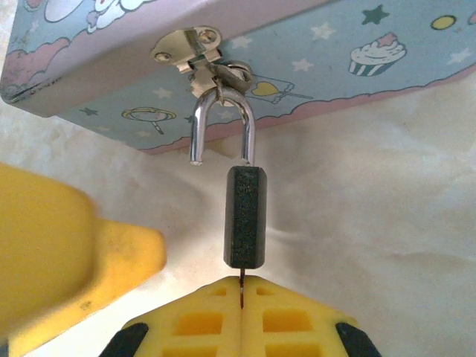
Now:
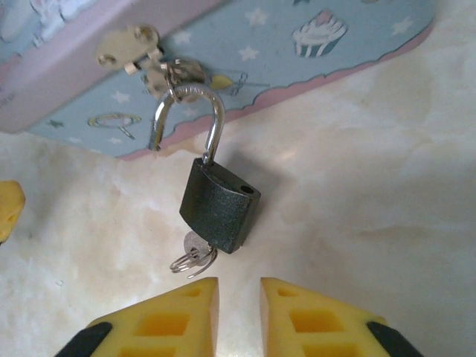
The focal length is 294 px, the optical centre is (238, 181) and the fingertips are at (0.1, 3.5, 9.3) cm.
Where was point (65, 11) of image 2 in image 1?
[125, 0]
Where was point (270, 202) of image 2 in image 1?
[298, 214]
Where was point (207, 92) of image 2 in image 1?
[249, 98]
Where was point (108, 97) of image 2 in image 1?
[150, 92]
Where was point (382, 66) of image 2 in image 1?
[429, 92]
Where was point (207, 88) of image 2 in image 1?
[251, 93]
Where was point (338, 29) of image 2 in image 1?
[397, 52]
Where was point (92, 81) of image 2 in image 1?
[141, 75]
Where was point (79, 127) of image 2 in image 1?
[112, 117]
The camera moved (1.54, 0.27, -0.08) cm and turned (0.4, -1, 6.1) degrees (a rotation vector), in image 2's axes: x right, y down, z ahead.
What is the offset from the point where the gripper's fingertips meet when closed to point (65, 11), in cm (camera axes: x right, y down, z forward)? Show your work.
Same point in image 1: (125, 0)
Lens distortion: small
Corrected for the turn = (125, 0) rotated by (-0.4, 1, -6.1) degrees = (113, 17)
Parallax in x = 113 - 65 = 48 px
Pixels from centre = 113 - 238 = -125 px
Depth = (focal length * move right - pixels from centre * move ahead) / parallax = (294 * 1.54 - (-125) * (-0.08)) / 48 = (452.76 - 10) / 48 = 442.76 / 48 = 9.2 cm
Right of the camera = (x - centre x) * depth / focal length = (65 - 238) * 9.2 / 294 = -5.4 cm
Down from the camera = (y - centre y) * depth / focal length = (11 - 181) * 9.2 / 294 = -5.3 cm
Offset = (right, down, depth) - fingertips = (-5.4, -5.3, 9.2) - (0.1, 3.5, 9.3) = (-5.5, -8.8, -0.1) cm
Is that point where the fingertips would close? no
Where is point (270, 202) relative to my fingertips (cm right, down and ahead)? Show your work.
Same point in image 1: (298, 214)
Lens distortion: small
Corrected for the turn = (298, 214) rotated by (-0.4, 1, -6.1) degrees = (307, 209)
Parallax in x = 307 - 270 = 37 px
Pixels from centre = 307 - 238 = 69 px
Depth = (focal length * move right - pixels from centre * move ahead) / parallax = (294 * 1.54 - 69 * (-0.08)) / 37 = (452.76 - (-5.52)) / 37 = 458.28 / 37 = 12.4 cm
Right of the camera = (x - centre x) * depth / focal length = (270 - 238) * 12.4 / 294 = 1.3 cm
Down from the camera = (y - centre y) * depth / focal length = (202 - 181) * 12.4 / 294 = 0.9 cm
Offset = (right, down, depth) - fingertips = (1.3, 0.9, 12.4) - (0.1, 3.5, 9.3) = (1.2, -2.6, 3.1) cm
Is that point where the fingertips would close? no
